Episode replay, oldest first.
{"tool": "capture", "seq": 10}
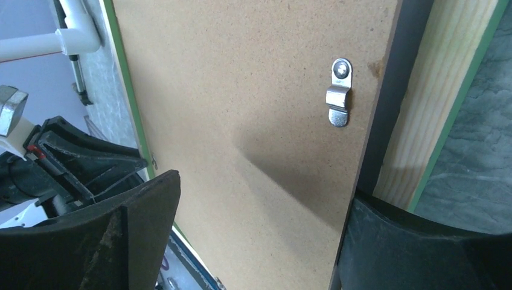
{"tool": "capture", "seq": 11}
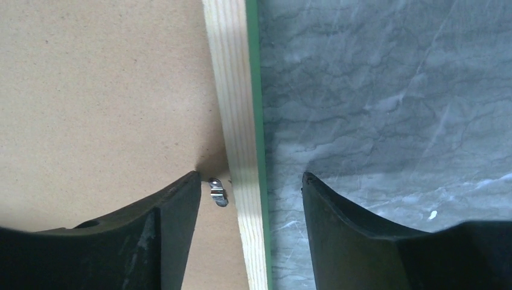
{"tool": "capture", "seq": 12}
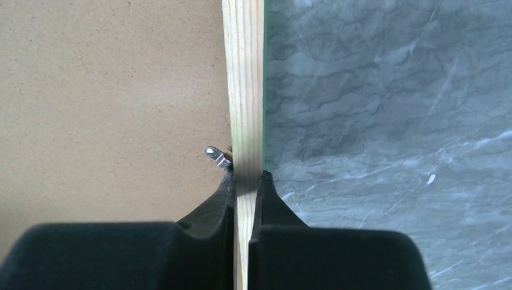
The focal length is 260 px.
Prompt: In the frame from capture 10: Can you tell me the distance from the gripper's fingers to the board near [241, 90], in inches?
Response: approximately 1.9 in

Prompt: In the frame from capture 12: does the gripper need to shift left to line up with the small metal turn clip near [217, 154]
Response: yes

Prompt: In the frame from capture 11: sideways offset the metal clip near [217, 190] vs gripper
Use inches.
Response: 0.8 in left

